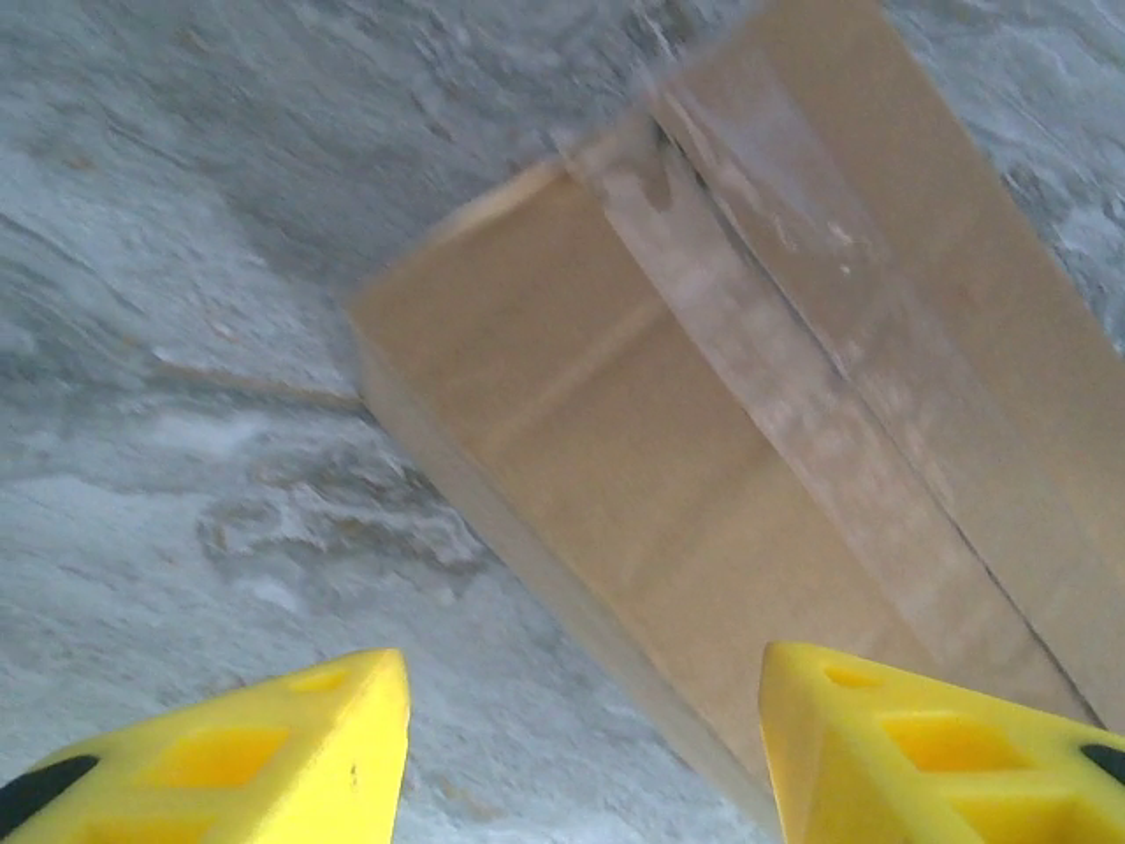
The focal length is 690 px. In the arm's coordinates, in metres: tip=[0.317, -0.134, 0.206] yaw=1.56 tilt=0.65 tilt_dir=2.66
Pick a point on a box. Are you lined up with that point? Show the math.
Box: pixel (751, 373)
Going straight down, the gripper lands at: (423, 571)
Offset right in the image ≈ 0.042 m
Offset up in the image ≈ 0.048 m
Image right, in the arm's axes = (cos(yaw), sin(yaw)) = (cos(1.56), sin(1.56)) = (0.011, 1.000)
Image up, in the arm's axes = (-sin(yaw), cos(yaw)) = (-1.000, 0.011)
Move = offset right · image right + offset up · image up = 0.042 · (0.011, 1.000) + 0.048 · (-1.000, 0.011) = (-0.048, 0.043) m
Goal = tip + move = (0.317, -0.134) + (-0.048, 0.043) = (0.269, -0.091) m
Length of the move = √((-0.048)² + 0.043²) = 0.064 m
Lined up (within 0.02 m)? 0.064 ≥ 0.02, so no
